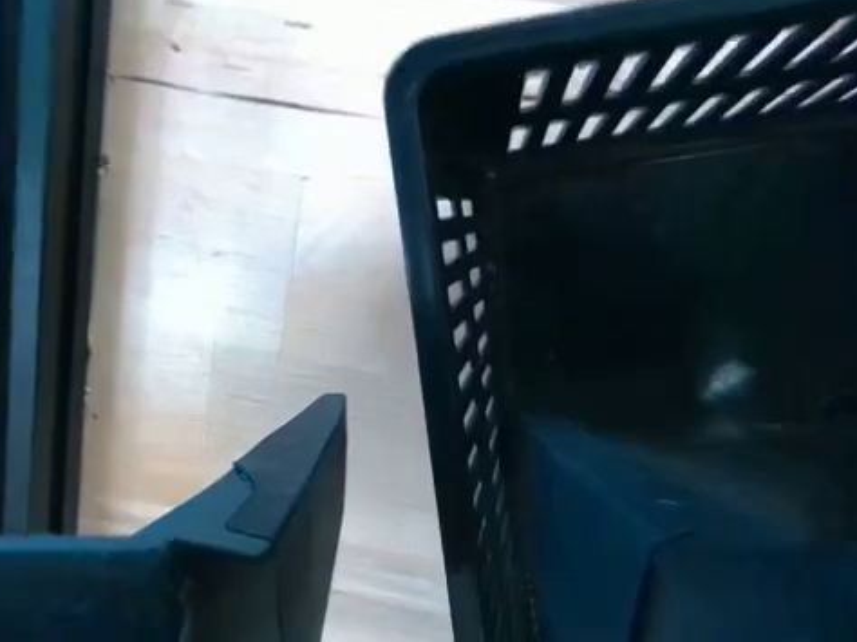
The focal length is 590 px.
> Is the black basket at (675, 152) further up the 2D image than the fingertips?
Yes.
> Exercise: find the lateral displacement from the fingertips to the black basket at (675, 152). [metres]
To be in line with the black basket at (675, 152), the fingertips should slide 0.052 m right.
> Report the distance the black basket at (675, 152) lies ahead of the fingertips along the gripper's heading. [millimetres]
To be level with the black basket at (675, 152), the gripper must still advance 31 mm.
